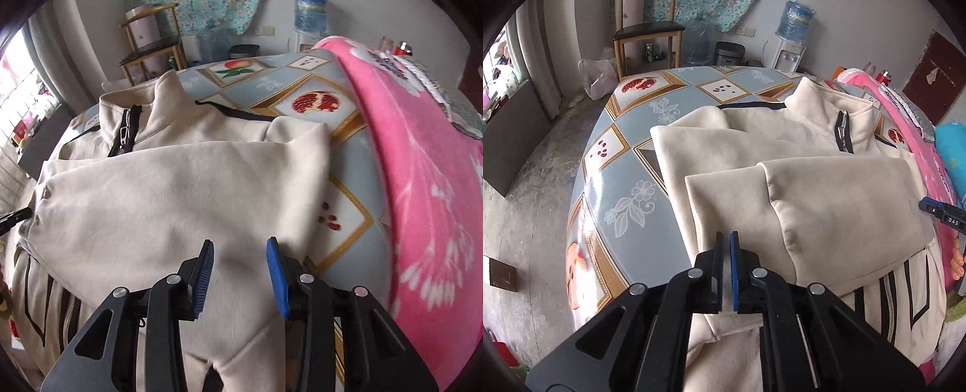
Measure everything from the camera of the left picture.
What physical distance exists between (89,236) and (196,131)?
6.80 inches

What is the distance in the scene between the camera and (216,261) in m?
0.119

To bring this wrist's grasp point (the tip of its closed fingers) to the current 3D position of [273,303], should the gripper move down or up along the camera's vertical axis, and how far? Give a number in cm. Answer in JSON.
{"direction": "down", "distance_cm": 3.0}

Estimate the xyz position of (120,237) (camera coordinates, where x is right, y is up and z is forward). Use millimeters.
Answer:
(-107, -34, 140)

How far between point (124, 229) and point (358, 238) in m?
0.195

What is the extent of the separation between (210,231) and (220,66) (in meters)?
0.350

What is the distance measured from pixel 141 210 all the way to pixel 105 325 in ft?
0.384

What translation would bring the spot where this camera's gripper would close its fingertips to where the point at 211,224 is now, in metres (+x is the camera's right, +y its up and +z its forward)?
(-0.022, 0.019, 0.005)

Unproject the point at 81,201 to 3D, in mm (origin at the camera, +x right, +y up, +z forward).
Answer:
(-201, -3, 172)

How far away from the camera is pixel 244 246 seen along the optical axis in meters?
0.123

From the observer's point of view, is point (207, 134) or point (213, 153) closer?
point (213, 153)

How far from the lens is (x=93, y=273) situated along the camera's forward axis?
12.3 centimetres

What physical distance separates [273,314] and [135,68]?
184.6 cm

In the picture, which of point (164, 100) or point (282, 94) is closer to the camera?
point (164, 100)

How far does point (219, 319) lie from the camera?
101 millimetres

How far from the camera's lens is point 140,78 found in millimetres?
1089

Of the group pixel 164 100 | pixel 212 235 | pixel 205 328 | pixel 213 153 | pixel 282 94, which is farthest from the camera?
pixel 282 94

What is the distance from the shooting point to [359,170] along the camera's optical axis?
144mm

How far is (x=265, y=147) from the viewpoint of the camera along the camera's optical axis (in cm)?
16.1

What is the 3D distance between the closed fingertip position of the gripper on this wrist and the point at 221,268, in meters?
0.021

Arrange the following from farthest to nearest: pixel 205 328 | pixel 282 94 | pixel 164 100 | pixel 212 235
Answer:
pixel 282 94, pixel 164 100, pixel 212 235, pixel 205 328

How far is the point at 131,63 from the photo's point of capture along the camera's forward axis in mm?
785

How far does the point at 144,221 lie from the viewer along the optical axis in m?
0.143

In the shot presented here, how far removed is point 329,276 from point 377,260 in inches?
1.80

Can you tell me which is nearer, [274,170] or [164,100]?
[274,170]

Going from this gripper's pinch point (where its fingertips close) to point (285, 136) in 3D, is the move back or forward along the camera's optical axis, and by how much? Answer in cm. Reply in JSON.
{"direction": "forward", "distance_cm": 4.2}

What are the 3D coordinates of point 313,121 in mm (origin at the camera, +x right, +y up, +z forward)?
(84, 88, 183)
